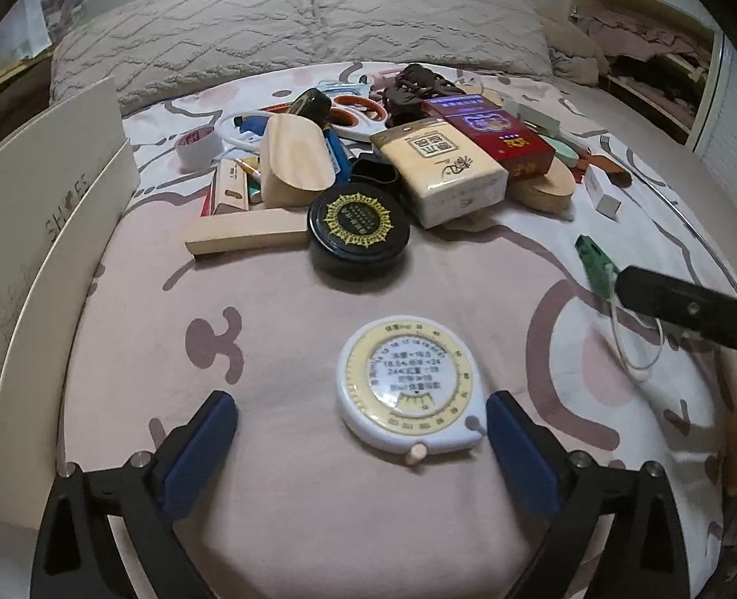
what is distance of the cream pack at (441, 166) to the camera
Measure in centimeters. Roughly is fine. The camera is 15 centimeters from the cream pack at (441, 166).
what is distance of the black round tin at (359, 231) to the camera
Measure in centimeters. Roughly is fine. The camera is 14 centimeters from the black round tin at (359, 231).
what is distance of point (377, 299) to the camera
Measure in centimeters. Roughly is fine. The camera is 14 centimeters from point (377, 299).
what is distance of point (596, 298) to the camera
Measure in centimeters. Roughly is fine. The camera is 14 centimeters from point (596, 298).
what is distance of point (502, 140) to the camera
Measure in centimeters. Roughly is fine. The camera is 16 centimeters from point (502, 140).
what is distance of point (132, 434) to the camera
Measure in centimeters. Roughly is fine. The camera is 9 centimeters from point (132, 434).
